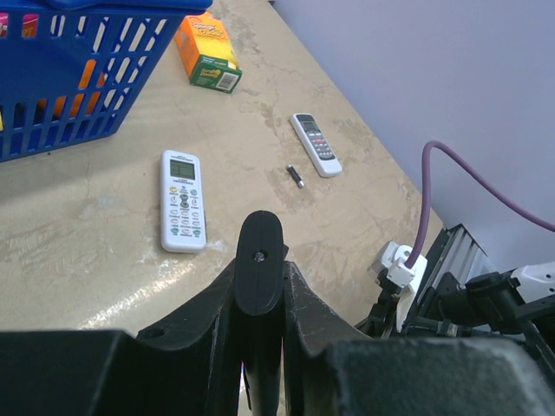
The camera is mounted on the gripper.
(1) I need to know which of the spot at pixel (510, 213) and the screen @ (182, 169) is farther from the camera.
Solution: spot at pixel (510, 213)
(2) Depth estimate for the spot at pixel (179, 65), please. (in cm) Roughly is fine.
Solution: 53
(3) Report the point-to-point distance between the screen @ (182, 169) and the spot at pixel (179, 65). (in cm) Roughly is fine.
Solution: 22
